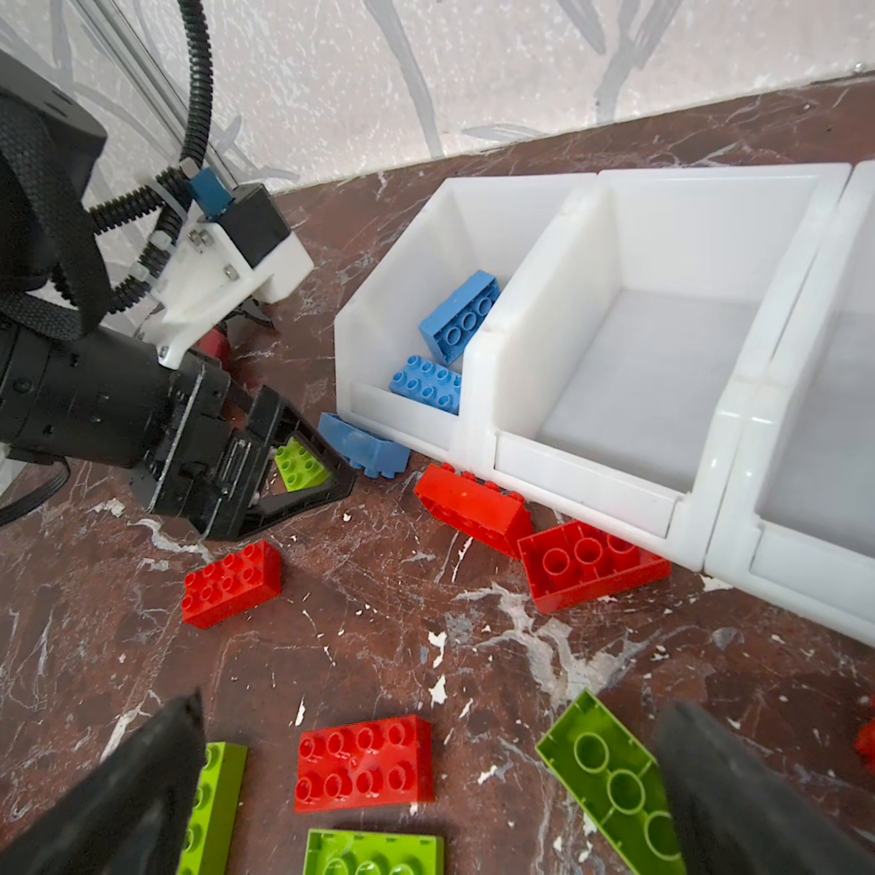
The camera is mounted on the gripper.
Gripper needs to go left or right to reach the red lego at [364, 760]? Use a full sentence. For alignment with the red lego at [364, 760], the direction of travel is left.
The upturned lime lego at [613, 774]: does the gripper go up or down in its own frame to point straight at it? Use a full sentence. In the gripper's frame, the vertical direction toward the upturned lime lego at [613, 774] is down.
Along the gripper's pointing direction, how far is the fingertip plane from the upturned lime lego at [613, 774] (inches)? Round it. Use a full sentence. The remaining forward travel before the fingers are even with the upturned lime lego at [613, 774] is 2 inches.
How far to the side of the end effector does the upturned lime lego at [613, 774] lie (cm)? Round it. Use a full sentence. Measured left/right from the fingertips, the upturned lime lego at [613, 774] sits 7 centimetres to the right.
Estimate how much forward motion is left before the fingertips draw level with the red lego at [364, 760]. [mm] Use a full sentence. The remaining forward travel before the fingers are even with the red lego at [364, 760] is 82 millimetres.
